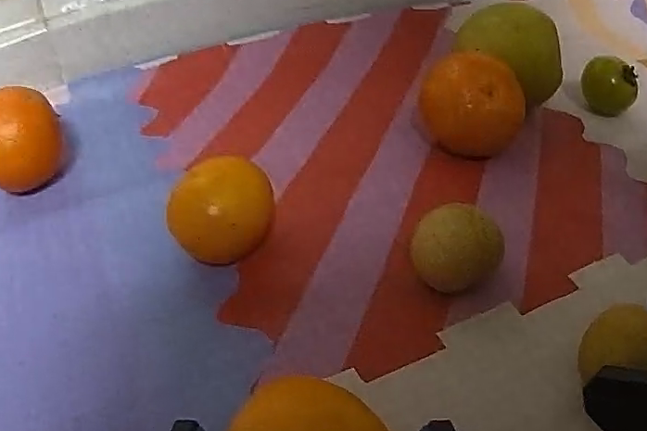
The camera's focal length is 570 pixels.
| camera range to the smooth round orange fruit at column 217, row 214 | 6.3 inches |
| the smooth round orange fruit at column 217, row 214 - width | 1.3 inches |
